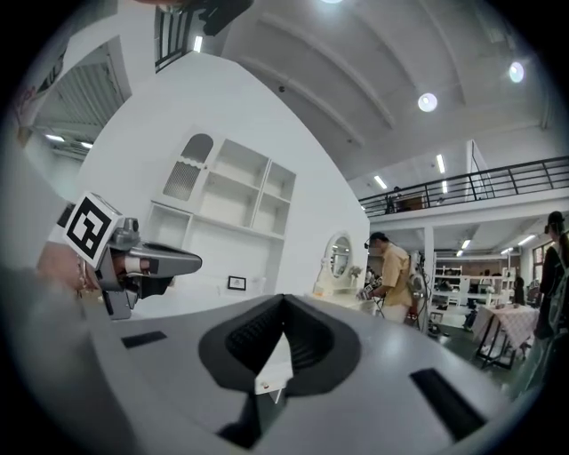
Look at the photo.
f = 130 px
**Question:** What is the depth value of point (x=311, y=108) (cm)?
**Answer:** Around 391.3cm

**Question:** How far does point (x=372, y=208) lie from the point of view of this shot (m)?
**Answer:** Around 4.670m

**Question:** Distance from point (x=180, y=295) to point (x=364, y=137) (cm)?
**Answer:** Around 680.0cm

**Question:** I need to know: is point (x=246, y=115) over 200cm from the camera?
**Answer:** No

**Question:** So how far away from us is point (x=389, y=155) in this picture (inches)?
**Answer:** Around 151.7in

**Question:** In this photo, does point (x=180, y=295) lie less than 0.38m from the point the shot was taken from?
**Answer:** No

